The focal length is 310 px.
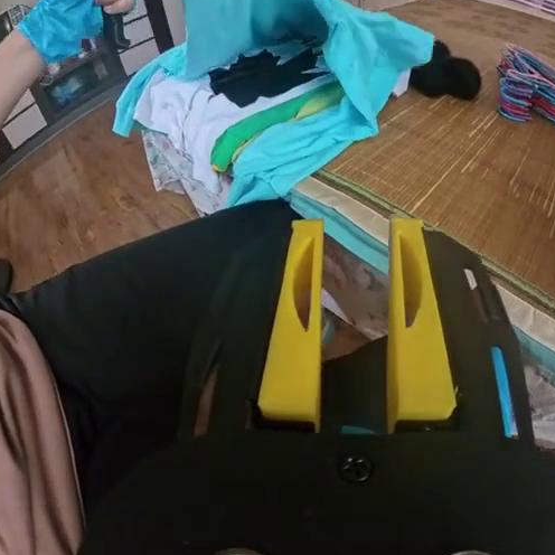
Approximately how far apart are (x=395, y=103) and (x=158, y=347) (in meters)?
0.662

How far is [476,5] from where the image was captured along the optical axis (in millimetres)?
1218

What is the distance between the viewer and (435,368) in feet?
0.212

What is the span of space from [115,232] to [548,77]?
74.58 inches

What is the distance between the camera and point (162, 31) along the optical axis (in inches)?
101.90

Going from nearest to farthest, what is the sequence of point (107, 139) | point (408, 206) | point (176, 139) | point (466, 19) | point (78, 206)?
point (408, 206), point (176, 139), point (466, 19), point (78, 206), point (107, 139)

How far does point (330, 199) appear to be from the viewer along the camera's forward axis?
0.455 meters

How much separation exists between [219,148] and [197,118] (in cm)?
17.2

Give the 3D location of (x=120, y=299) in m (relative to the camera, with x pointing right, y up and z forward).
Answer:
(-0.195, -0.032, 0.373)

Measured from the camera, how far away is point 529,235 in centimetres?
35.6

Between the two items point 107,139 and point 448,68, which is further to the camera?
point 107,139

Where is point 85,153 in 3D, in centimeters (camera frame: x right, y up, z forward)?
(-156.3, 86.9, 215.1)

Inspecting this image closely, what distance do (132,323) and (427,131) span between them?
60.2cm

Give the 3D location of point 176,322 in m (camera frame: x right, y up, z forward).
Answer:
(-0.119, -0.054, 0.365)

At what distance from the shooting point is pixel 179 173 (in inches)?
37.53

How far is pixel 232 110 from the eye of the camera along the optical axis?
550 millimetres

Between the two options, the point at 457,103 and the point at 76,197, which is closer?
the point at 457,103

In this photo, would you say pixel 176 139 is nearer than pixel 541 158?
No

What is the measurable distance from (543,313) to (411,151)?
362 mm

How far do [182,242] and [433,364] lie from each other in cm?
39.5

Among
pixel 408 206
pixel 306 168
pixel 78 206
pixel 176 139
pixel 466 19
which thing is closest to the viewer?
pixel 408 206

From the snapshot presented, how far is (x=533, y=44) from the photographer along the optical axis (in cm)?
78.5

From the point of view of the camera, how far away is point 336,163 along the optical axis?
20.06 inches
